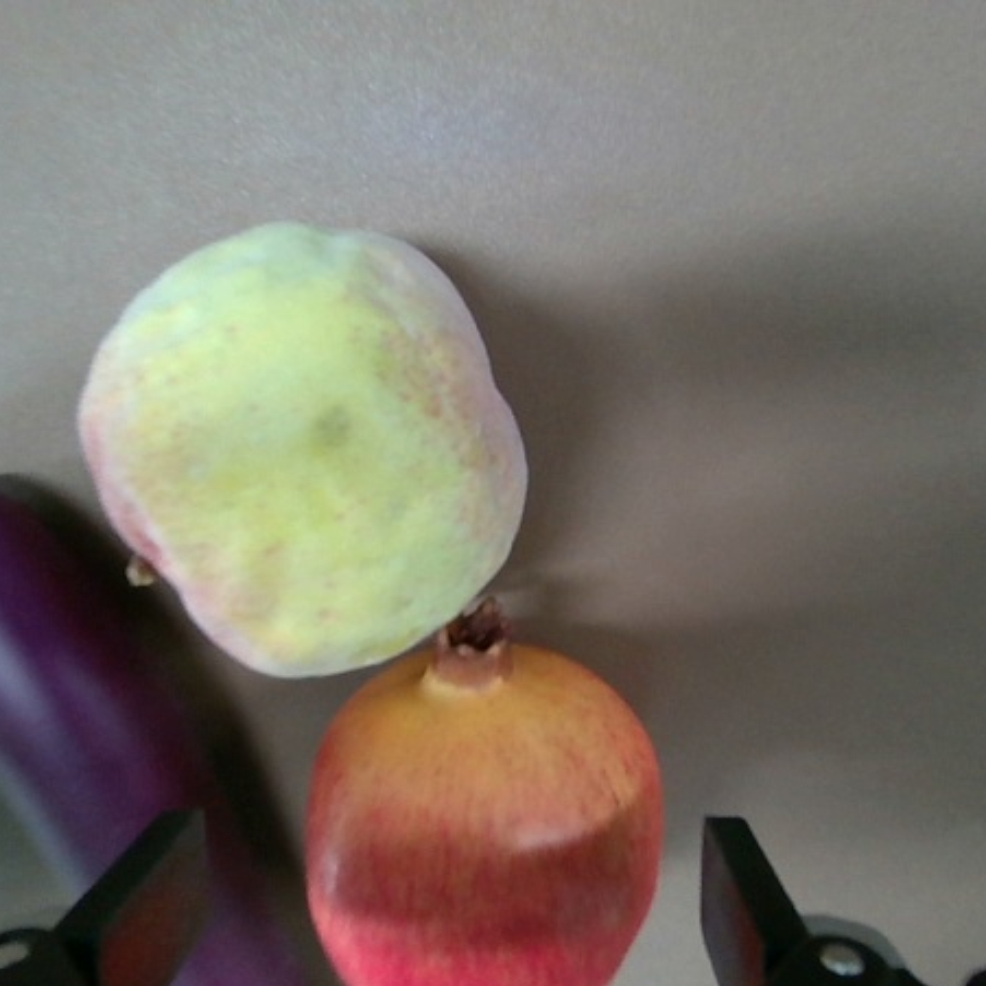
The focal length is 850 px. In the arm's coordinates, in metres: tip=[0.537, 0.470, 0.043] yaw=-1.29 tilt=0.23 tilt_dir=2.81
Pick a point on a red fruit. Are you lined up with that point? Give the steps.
Red fruit: pixel (484, 807)
Going straight down, the gripper lands at: (461, 836)
Gap right in the image ≈ 0.006 m
Gap up in the image ≈ 0.014 m
Image right, in the arm's axes = (cos(yaw), sin(yaw)) = (cos(-1.29), sin(-1.29)) = (0.277, -0.961)
Image up, in the arm's axes = (-sin(yaw), cos(yaw)) = (0.961, 0.277)
Move = gap right × image right + gap up × image up = 0.006 × (0.277, -0.961) + 0.014 × (0.961, 0.277) = (0.015, -0.002) m
Goal = tip + move = (0.537, 0.470) + (0.015, -0.002) = (0.552, 0.468) m
Distance to move = √(0.015² + (-0.002)²) = 0.015 m
Lined up (within 0.02 m)? 0.015 < 0.02, so yes
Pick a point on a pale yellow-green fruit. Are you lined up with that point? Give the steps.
Pale yellow-green fruit: pixel (300, 436)
Going straight down, the gripper lands at: (461, 836)
Gap right in the image ≈ -0.019 m
Gap up in the image ≈ 0.082 m
Image right, in the arm's axes = (cos(yaw), sin(yaw)) = (cos(-1.29), sin(-1.29)) = (0.277, -0.961)
Image up, in the arm's axes = (-sin(yaw), cos(yaw)) = (0.961, 0.277)
Move = gap right × image right + gap up × image up = -0.019 × (0.277, -0.961) + 0.082 × (0.961, 0.277) = (0.074, 0.041) m
Goal = tip + move = (0.537, 0.470) + (0.074, 0.041) = (0.611, 0.511) m
Distance to move = √(0.074² + 0.041²) = 0.085 m
Lined up (within 0.02 m)? 0.085 ≥ 0.02, so no
